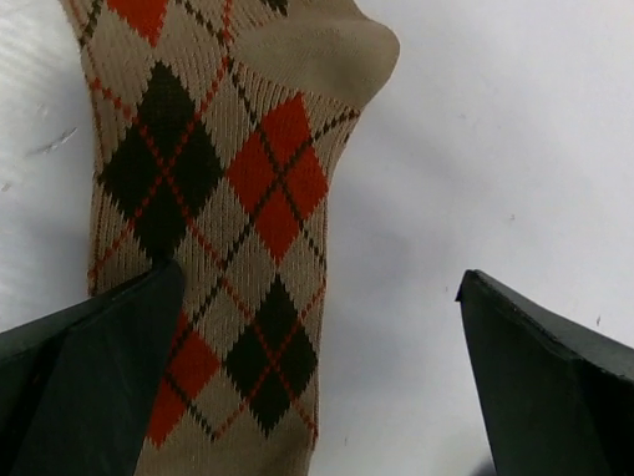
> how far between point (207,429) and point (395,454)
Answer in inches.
3.5 in.
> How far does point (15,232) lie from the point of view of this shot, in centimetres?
13.8 cm.
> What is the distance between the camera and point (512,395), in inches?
4.1 in.
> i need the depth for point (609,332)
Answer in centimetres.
25.4 cm.
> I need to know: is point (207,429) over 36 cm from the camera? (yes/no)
No.
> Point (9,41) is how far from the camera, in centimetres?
12.6 cm.
